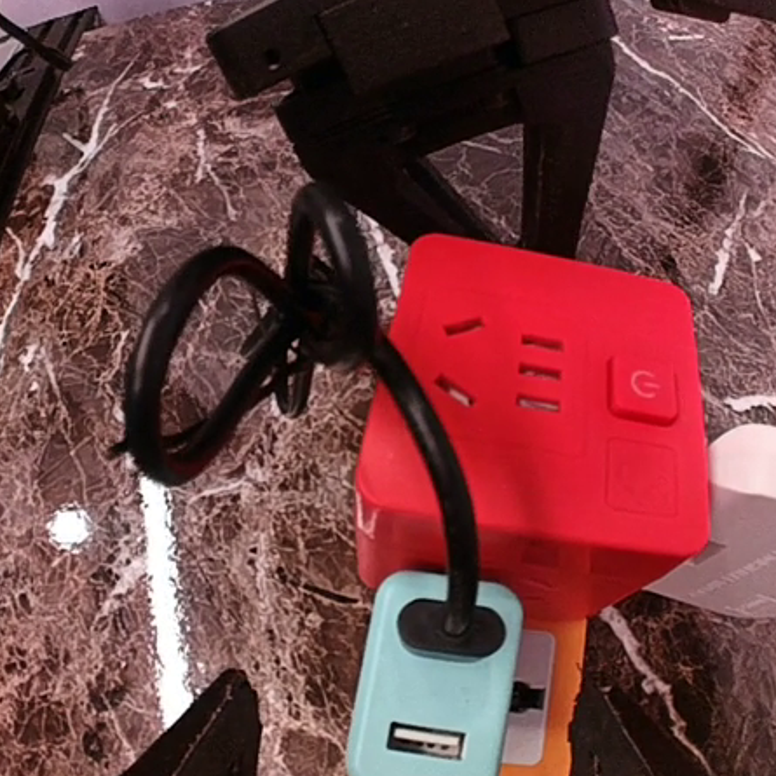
<question>If the box drawn around the teal plug is expanded until it covers the red cube socket too, which vertical edge of the box stays where it was, the right or left one? Return JSON.</question>
<answer>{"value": "left"}</answer>
<question>Does the left half of the photo contain more or less of the red cube socket than the right half? Return JSON.</question>
<answer>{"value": "less"}</answer>
<question>Which of the red cube socket or the teal plug survives longer if the picture is cropped downward from its top? Return JSON.</question>
<answer>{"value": "the teal plug"}</answer>
